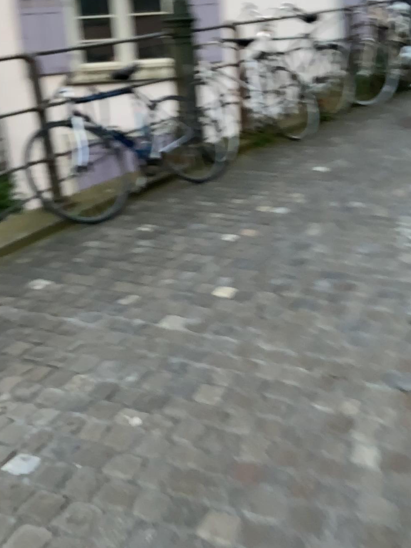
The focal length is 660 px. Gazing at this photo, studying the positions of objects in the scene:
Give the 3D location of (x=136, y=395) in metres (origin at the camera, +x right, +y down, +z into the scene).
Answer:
(-0.23, 0.41, 2.27)

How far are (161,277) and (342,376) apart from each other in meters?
1.21

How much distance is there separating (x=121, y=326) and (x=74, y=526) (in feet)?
3.62

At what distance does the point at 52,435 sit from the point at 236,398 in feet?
1.94

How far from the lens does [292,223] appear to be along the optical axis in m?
3.81

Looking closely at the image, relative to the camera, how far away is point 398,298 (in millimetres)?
2794

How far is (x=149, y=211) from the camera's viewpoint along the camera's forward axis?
4262 millimetres

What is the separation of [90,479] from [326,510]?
0.65 m

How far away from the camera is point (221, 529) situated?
5.54 ft

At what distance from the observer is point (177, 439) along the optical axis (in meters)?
2.04

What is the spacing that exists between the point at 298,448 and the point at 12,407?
0.96 m

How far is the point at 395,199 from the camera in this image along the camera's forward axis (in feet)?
13.3

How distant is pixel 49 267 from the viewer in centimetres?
346

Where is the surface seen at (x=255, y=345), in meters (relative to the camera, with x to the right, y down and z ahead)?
(0.19, 0.27, 2.53)

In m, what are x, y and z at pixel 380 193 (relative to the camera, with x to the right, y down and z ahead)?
(1.11, -0.52, 4.20)

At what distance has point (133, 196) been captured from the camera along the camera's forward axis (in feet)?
15.2

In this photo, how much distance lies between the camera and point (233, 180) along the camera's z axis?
4.83 m
